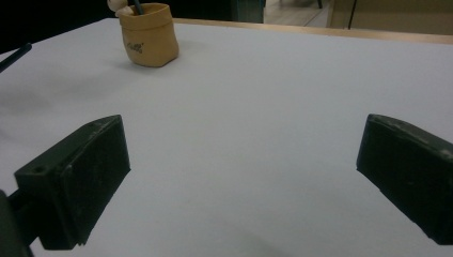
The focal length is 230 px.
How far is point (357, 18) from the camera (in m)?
1.33
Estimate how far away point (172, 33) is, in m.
0.35
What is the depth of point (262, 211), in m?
0.16
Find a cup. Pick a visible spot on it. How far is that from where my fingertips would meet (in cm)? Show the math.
Where the fingertips would meet: pixel (244, 141), depth ≈ 11.2 cm
Cup: pixel (147, 34), depth ≈ 32.7 cm
Forward = object depth − fingertip depth = 32.7 − 11.2 = 21.5 cm
Right of the fingertips ≈ -12.0 cm
Down from the fingertips ≈ -13.9 cm
Total distance = √(forward² + right² + down²) = √(21.5² + (-12.0)² + (-13.9)²) = 28.3 cm
